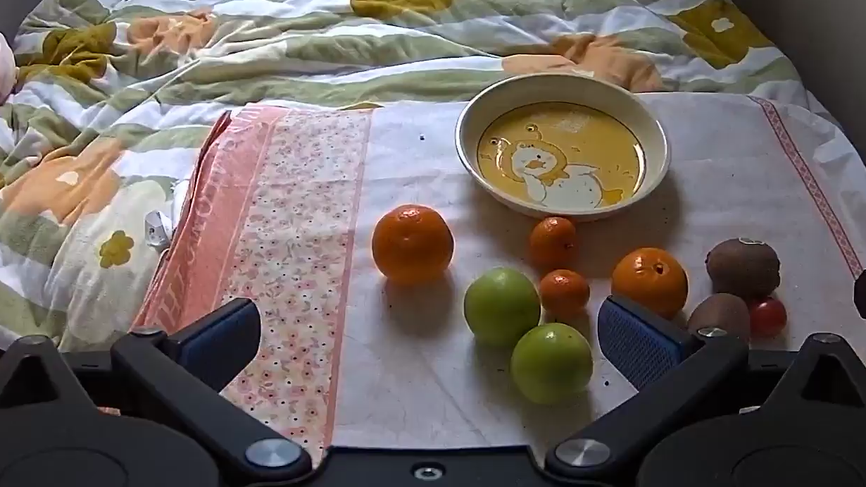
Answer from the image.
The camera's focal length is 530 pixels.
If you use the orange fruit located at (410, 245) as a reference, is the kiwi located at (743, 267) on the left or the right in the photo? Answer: right
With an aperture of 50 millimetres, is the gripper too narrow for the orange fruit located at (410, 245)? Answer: yes
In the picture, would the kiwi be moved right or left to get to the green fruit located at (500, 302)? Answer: left
